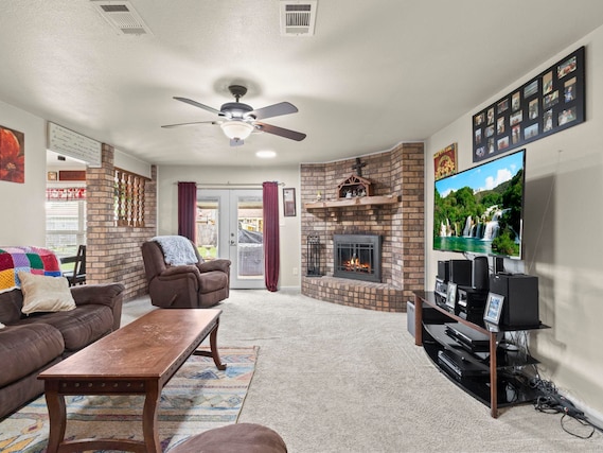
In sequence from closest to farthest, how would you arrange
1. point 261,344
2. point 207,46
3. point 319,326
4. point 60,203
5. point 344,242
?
point 207,46 < point 261,344 < point 319,326 < point 344,242 < point 60,203

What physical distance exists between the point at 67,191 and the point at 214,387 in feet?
19.6

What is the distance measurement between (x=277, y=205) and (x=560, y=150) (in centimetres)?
417

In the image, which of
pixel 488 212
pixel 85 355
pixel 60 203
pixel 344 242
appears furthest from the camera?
pixel 60 203

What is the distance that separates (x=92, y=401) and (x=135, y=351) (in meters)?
0.70

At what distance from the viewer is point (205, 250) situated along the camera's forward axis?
19.7ft

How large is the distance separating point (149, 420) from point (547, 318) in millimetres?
2513

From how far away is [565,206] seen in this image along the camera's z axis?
2.15 meters

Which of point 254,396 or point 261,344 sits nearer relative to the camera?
point 254,396

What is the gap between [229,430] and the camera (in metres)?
1.22

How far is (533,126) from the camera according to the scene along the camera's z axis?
2.42 m

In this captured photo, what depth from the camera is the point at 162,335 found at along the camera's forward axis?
201cm

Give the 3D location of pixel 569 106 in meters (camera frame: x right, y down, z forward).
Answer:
(1.70, -0.76, 2.10)

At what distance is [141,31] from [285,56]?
2.84ft

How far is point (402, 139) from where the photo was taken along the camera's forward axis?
424 cm

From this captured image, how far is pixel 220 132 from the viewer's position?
3816 mm

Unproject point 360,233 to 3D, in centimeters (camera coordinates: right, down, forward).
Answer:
(93, 12, 515)

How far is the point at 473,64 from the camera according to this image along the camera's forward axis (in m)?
2.33

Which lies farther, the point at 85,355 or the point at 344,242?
the point at 344,242

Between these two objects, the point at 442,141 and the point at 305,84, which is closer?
the point at 305,84

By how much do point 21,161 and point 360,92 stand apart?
10.8 feet

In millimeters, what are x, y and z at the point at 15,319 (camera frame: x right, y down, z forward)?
(-2160, 704, 2438)

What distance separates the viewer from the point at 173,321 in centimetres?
231
